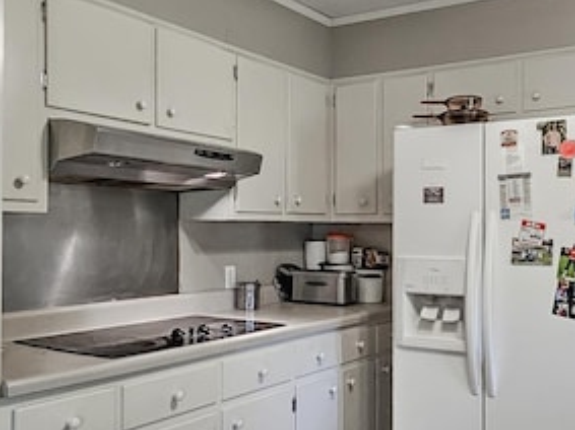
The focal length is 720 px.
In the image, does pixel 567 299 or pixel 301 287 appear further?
pixel 301 287

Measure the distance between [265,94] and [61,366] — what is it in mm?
1900

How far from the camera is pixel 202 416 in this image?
8.28 feet

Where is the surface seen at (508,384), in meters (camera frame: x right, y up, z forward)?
(0.89, -0.68, 2.80)

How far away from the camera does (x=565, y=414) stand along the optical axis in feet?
8.81

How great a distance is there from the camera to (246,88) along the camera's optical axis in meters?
3.48

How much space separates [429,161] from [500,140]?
312 mm

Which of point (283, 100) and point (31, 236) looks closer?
point (31, 236)

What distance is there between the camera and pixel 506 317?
2809 mm

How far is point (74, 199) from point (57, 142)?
491 millimetres

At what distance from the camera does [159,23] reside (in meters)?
3.00

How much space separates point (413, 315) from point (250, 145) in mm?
1131

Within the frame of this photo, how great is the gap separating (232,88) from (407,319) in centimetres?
132

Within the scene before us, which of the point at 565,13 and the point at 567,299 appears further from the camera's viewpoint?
the point at 565,13

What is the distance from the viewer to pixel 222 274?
3.69m

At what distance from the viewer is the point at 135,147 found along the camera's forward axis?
2608mm

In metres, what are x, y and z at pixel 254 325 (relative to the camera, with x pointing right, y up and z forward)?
(-0.14, -0.47, 3.02)

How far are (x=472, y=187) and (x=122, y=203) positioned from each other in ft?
4.91

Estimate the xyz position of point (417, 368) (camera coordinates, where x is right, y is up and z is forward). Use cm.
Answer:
(56, -66, 304)

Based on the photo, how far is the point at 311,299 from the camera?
3.84 meters

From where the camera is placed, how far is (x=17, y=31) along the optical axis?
245 centimetres
